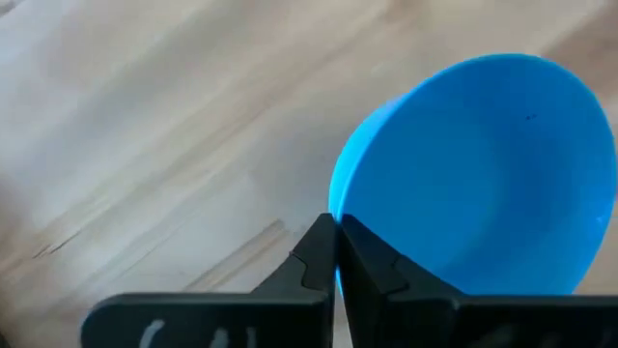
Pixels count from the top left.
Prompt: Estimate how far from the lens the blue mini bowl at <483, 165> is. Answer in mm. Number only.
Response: 142

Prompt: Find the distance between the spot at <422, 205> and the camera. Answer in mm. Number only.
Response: 141

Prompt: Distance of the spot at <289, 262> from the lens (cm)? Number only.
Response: 7.0

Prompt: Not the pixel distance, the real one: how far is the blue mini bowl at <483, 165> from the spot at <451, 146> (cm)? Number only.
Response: 1.9

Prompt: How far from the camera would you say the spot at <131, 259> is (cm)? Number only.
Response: 17.3

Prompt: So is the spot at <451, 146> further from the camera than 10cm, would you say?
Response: yes

